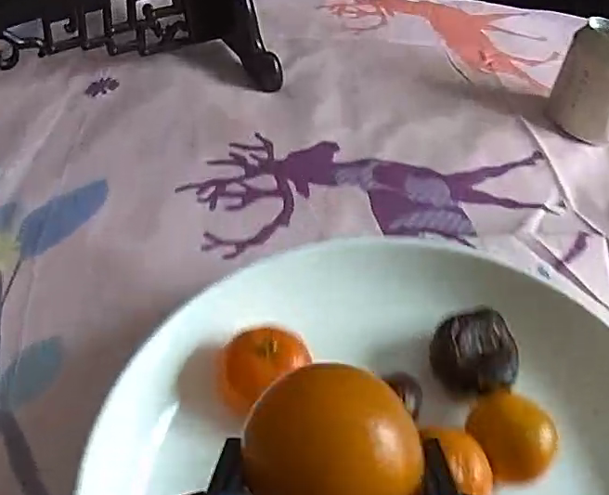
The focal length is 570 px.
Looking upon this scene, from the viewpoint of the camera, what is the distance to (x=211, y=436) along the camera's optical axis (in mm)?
215

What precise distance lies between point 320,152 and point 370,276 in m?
0.124

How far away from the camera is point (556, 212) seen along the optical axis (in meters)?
0.338

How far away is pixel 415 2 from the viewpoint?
55.1cm

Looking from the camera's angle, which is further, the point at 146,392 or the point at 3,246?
the point at 3,246

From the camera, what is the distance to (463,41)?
0.497 metres

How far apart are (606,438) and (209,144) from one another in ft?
0.918

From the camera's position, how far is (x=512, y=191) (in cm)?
34.7

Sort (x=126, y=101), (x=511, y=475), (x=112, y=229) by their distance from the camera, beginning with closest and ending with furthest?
(x=511, y=475), (x=112, y=229), (x=126, y=101)

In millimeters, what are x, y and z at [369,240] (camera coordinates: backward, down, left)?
(-261, -4, -30)

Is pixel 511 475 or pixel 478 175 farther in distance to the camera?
pixel 478 175

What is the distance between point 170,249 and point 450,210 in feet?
0.527

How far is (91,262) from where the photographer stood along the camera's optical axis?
280mm

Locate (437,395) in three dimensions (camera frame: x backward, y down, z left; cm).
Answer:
(-23.8, 6.4, -5.8)

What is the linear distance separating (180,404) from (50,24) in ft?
0.964

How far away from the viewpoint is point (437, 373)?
239mm

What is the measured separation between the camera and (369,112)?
0.396m

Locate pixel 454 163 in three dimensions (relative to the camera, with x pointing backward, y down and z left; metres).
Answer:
(-0.361, -0.056, -0.097)

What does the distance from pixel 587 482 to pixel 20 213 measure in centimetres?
32.5

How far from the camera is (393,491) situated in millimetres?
97

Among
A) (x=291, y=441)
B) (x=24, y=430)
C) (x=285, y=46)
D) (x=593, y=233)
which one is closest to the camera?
(x=291, y=441)

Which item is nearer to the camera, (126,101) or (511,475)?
(511,475)

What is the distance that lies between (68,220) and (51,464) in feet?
0.458
